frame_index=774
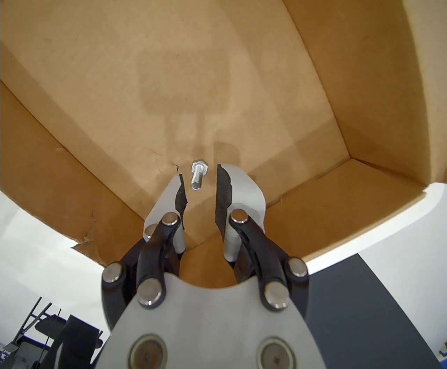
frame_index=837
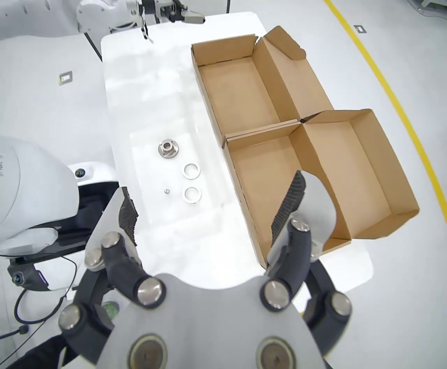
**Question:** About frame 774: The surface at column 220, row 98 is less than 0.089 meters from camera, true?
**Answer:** no

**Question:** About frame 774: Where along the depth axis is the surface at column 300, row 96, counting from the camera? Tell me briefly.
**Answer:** Roughly 0.129 meters from the viewpoint.

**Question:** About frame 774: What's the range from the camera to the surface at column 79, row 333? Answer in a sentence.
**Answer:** The depth is 0.640 meters.

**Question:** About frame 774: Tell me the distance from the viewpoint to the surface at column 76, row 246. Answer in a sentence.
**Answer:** The surface at column 76, row 246 sits about 0.114 meters away.

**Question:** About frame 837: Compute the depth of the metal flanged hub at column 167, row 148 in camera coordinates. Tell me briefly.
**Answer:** About 0.458 meters.

